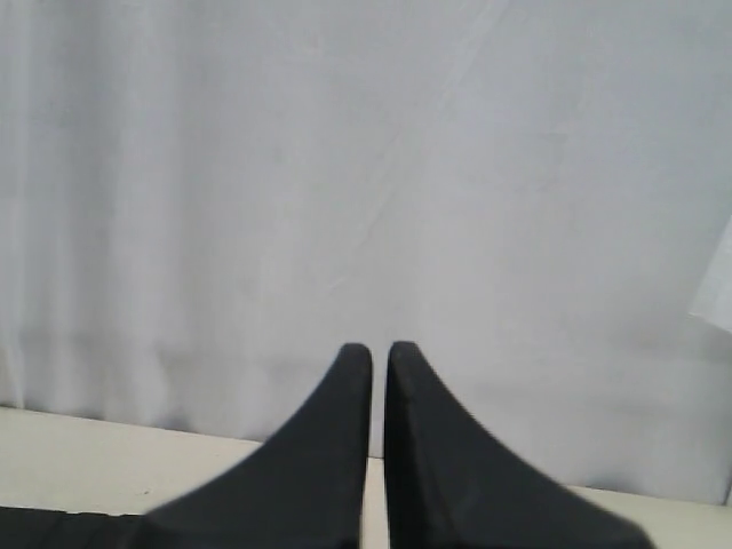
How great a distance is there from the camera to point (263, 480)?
6.5cm

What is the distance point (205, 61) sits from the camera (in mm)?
670

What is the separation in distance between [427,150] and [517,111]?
4.28 inches

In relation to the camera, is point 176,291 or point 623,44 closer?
point 623,44

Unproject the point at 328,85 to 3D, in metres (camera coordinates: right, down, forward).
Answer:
(-0.042, -0.193, 0.657)

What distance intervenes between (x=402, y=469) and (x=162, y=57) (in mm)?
690

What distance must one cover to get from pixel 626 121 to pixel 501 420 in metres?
0.387

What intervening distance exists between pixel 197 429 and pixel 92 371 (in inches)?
6.46

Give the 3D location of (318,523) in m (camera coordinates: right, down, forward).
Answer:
(-0.004, 0.026, 0.054)

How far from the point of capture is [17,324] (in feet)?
2.542

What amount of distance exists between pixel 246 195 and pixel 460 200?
262mm

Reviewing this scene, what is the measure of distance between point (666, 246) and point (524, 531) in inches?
26.90

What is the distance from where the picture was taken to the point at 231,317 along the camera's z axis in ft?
2.419

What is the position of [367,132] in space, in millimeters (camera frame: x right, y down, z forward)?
(4, -140, 662)

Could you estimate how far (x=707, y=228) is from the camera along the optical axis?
64.2 centimetres

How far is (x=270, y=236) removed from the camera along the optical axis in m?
0.707

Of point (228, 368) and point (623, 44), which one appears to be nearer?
point (623, 44)

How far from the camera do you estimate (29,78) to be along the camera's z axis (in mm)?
702

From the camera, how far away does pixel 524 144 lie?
2.114 feet

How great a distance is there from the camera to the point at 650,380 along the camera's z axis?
0.688 metres
